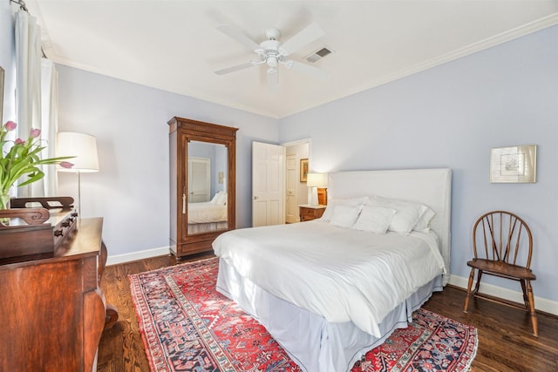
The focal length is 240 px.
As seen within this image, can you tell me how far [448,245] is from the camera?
2812 mm

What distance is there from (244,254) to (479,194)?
2.66m

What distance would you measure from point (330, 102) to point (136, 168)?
346cm

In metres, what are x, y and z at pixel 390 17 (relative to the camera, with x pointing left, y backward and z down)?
(-1.05, -2.24, -1.59)

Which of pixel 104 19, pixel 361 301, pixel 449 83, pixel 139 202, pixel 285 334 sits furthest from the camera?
pixel 139 202

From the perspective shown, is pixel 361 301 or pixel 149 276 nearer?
pixel 361 301

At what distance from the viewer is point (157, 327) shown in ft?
6.58

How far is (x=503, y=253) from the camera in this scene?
2488 millimetres

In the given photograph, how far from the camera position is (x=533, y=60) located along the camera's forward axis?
7.70 feet

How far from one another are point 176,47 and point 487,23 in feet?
10.7

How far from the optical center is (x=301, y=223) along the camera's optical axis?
3283mm

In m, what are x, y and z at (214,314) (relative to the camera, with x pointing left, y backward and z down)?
(0.60, -2.20, 1.20)

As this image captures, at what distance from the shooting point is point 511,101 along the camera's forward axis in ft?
8.05

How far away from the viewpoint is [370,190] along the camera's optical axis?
3.53 metres

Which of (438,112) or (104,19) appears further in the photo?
(438,112)

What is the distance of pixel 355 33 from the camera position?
247cm

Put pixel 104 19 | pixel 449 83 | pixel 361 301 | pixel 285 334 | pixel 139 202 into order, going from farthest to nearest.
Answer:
pixel 139 202, pixel 449 83, pixel 104 19, pixel 285 334, pixel 361 301

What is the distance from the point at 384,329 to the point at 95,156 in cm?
351

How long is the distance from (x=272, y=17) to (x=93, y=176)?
3119 millimetres

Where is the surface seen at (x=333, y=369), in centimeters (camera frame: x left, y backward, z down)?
(-32, -140, 109)

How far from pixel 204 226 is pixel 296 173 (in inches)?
145

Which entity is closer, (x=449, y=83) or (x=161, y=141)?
(x=449, y=83)

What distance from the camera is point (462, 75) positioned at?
2.78 m
